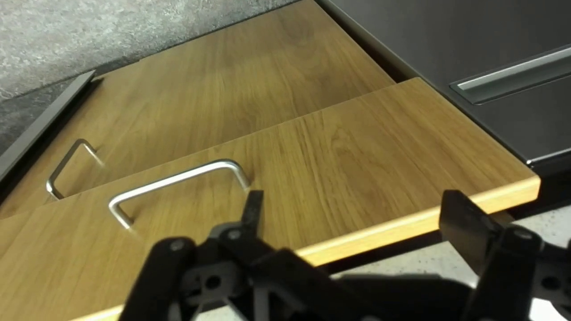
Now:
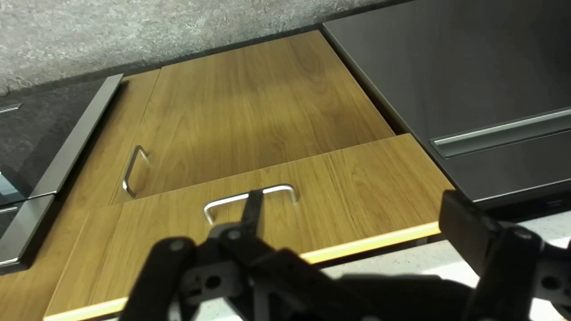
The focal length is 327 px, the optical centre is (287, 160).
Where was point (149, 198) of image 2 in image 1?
[64, 200]
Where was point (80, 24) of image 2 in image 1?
[52, 23]
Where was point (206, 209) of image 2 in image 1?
[112, 206]
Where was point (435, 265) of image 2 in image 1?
hidden
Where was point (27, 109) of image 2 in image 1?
out of view
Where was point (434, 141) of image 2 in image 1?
[457, 85]
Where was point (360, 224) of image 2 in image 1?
[338, 212]
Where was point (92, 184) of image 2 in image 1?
[28, 191]
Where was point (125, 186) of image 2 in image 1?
[49, 189]
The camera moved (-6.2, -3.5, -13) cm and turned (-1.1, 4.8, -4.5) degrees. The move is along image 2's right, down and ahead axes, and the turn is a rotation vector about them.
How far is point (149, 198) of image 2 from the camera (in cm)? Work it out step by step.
Match in image 1: (64, 200)
Lens distortion: small
Without the rotation = (64, 200) rotated by (1.1, -4.8, 4.5) degrees = (19, 176)
Parallax in x = 19 - 149 = -130 px
Pixels from centre = 19 - 287 = -268 px
Depth = (focal length * move right - pixels from centre * move ahead) / parallax = (327 * (-6.2) - (-268) * (-13)) / (-130) = (-2027.4 - 3484) / (-130) = -5511.4 / (-130) = 42.4 cm
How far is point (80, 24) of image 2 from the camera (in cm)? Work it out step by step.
Match in image 1: (52, 23)
Lens distortion: small
Without the rotation = (52, 23) rotated by (1.1, -4.8, 4.5) degrees = (18, -14)
Parallax in x = 18 - 80 = -62 px
Pixels from centre = 18 - 287 = -269 px
Depth = (focal length * move right - pixels from centre * move ahead) / parallax = (327 * (-6.2) - (-269) * (-13)) / (-62) = (-2027.4 - 3497) / (-62) = -5524.4 / (-62) = 89.1 cm
